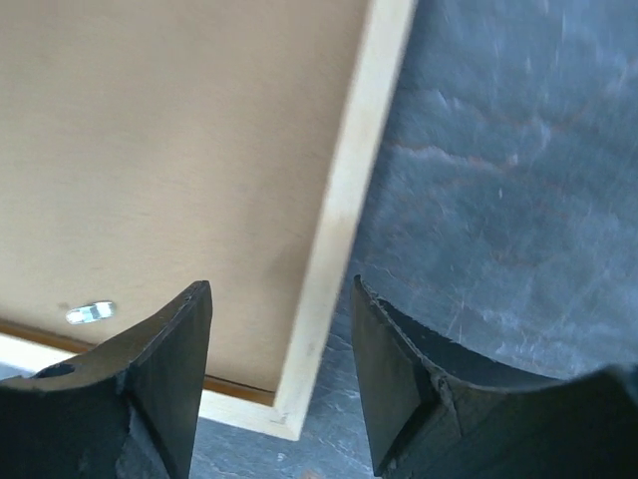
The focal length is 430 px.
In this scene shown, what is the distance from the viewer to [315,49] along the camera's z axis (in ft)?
0.557

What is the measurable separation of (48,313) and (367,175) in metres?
0.164

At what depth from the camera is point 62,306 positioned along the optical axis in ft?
0.646

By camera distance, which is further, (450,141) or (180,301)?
(450,141)

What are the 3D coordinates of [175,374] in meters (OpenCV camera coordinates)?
(-0.033, 0.031, 0.096)

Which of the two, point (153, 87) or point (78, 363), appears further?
point (153, 87)

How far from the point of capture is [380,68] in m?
0.161

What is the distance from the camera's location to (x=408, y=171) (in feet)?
0.613

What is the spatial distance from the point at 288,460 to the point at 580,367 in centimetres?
14.6

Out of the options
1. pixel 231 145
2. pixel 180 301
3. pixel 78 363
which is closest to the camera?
pixel 78 363

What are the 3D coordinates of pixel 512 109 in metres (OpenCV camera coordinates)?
(0.078, -0.053, 0.180)

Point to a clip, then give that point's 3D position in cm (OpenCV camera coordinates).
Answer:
[88,312], at (-11.0, 3.5, 19.6)

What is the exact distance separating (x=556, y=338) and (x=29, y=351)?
9.61 inches

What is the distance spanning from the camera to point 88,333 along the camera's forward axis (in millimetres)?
199

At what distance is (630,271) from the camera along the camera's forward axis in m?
0.194

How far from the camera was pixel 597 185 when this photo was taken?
186 mm

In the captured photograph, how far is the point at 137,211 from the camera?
186 mm
